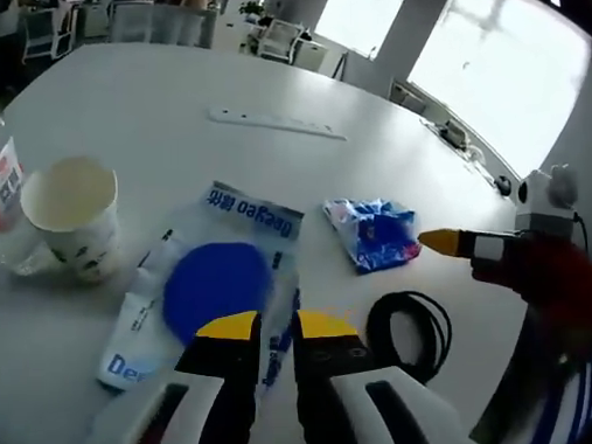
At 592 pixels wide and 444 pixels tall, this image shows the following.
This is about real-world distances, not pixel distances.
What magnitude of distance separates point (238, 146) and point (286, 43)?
10.237 feet

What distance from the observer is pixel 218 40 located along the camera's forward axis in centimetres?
223.6

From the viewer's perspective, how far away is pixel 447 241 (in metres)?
0.210

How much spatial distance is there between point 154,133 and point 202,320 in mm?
259

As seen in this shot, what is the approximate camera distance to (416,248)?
0.313 m

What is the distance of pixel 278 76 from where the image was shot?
0.682 metres

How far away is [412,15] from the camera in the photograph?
6.332 ft

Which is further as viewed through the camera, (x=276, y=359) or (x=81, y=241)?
(x=276, y=359)

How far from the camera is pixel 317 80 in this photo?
84.6cm

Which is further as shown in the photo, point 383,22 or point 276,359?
point 383,22

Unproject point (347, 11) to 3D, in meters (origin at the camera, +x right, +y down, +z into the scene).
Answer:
(0.884, -3.223, 2.728)

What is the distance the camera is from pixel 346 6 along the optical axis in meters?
2.710

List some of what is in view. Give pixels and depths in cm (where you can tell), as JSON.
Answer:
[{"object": "flat wipes packet", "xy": [202, 289], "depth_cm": 17.1}, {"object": "black cable coil", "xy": [410, 330]}, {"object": "long white strip", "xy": [276, 123], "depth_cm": 42.5}, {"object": "crumpled blue tissue pack", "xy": [373, 233], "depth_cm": 29.7}, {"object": "white table", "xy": [176, 102], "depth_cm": 35.7}, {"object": "paper cup", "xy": [74, 213], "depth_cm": 9.5}]

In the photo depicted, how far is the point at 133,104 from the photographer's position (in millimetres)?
307

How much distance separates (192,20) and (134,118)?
2.434 ft

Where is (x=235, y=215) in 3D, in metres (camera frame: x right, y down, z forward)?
(-0.057, -0.006, 0.227)

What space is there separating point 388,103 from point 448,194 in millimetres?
803

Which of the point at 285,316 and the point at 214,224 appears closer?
the point at 285,316
